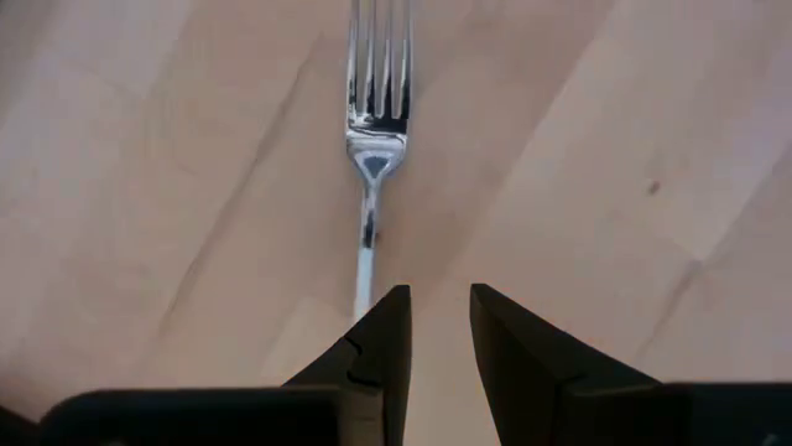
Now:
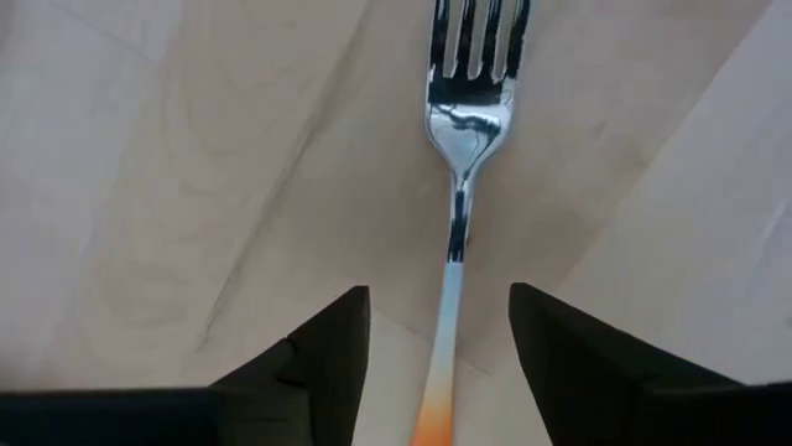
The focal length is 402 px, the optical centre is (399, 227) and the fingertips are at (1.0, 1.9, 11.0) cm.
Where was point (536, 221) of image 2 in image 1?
[428, 220]
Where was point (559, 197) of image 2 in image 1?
[446, 203]
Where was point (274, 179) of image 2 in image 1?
[229, 191]
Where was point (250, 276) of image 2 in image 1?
[206, 269]
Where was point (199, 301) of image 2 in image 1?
[163, 291]
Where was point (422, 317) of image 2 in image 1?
[343, 297]
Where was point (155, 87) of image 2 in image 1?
[139, 118]
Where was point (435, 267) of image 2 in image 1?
[349, 256]
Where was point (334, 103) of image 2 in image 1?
[277, 134]
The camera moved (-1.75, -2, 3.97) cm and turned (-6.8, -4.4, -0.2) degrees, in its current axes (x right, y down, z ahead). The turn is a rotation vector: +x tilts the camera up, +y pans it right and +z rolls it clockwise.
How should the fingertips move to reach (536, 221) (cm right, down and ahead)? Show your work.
In image 1: (428, 220)
Lens distortion: small
With the camera's turn undone = (428, 220) rotated by (6.8, 4.4, 0.2) degrees = (460, 172)
Shift in x = 460 − 536 = -76 px
Pixels from centre = 460 − 399 = 61 px
Depth = (focal length × move right − pixels from centre × move ahead) ÷ shift = (402 × (-1.75) − 61 × 3.97) ÷ (-76) = (-703.5 − 242.17) ÷ (-76) = -945.67 ÷ (-76) = 12.4 cm
Right of the camera = (x − centre x) × depth ÷ focal length = (536 − 399) × 12.4 ÷ 402 = 4.2 cm
Down from the camera = (y − centre y) × depth ÷ focal length = (221 − 227) × 12.4 ÷ 402 = -0.2 cm
From the fingertips = (right, down, depth) − fingertips = (4.2, -0.2, 12.4) − (1.0, 1.9, 11.0) = (3.2, -2.1, 1.4) cm
Between the fingers? no
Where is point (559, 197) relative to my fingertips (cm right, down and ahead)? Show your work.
In image 1: (446, 203)
Lens distortion: small
With the camera's turn undone = (446, 203) rotated by (6.8, 4.4, 0.2) degrees = (479, 154)
Shift in x = 479 − 559 = -80 px
Pixels from centre = 479 − 399 = 80 px
Depth = (focal length × move right − pixels from centre × move ahead) ÷ shift = (402 × (-1.75) − 80 × 3.97) ÷ (-80) = (-703.5 − 317.6) ÷ (-80) = -1021.1 ÷ (-80) = 12.8 cm
Right of the camera = (x − centre x) × depth ÷ focal length = (559 − 399) × 12.8 ÷ 402 = 5.1 cm
Down from the camera = (y − centre y) × depth ÷ focal length = (197 − 227) × 12.8 ÷ 402 = -1.0 cm
From the fingertips = (right, down, depth) − fingertips = (5.1, -1.0, 12.8) − (1.0, 1.9, 11.0) = (4.1, -2.9, 1.8) cm
Between the fingers? no
